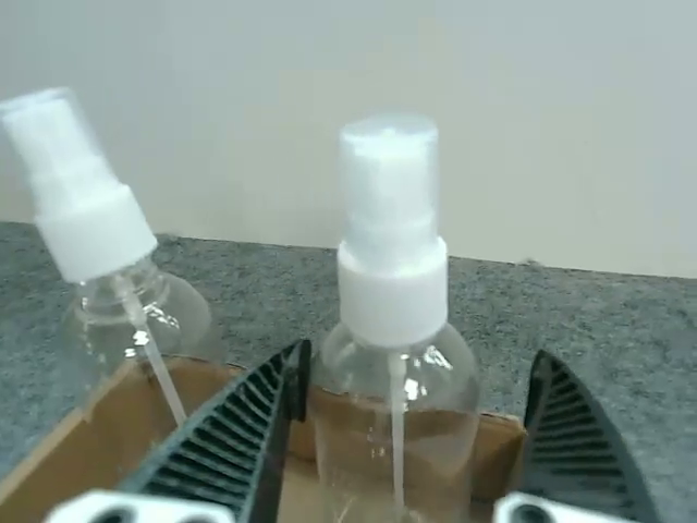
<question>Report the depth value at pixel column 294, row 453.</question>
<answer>About 192mm.</answer>
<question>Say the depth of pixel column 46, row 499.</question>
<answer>About 153mm.</answer>
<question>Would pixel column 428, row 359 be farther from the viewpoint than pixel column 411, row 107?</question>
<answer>No.</answer>
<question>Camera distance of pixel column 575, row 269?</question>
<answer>About 290mm.</answer>
